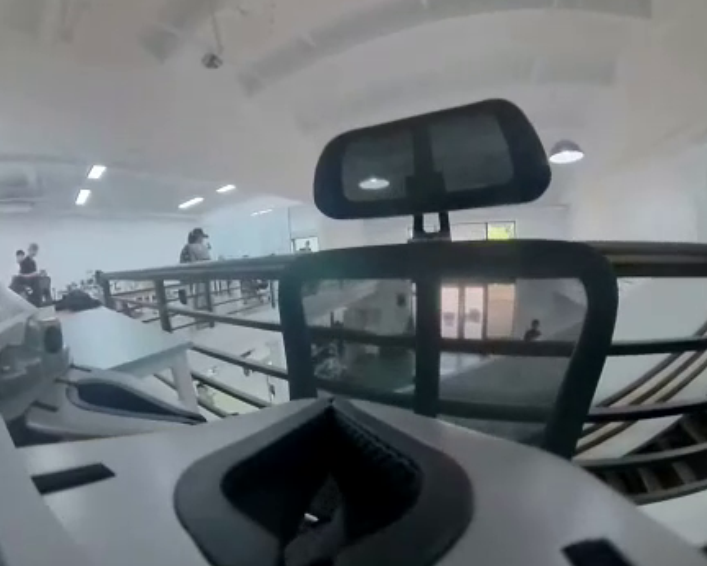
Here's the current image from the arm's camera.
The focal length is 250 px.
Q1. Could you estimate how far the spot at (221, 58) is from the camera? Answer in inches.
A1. About 67.6 inches.

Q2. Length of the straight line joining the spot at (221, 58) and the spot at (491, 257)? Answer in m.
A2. About 2.966 metres.

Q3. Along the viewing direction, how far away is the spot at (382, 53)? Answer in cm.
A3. About 270.4 centimetres.

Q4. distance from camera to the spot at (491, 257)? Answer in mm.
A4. About 357 millimetres.

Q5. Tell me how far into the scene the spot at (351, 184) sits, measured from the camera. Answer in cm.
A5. About 41.9 centimetres.

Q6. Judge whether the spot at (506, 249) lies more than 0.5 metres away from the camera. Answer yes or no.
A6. No.

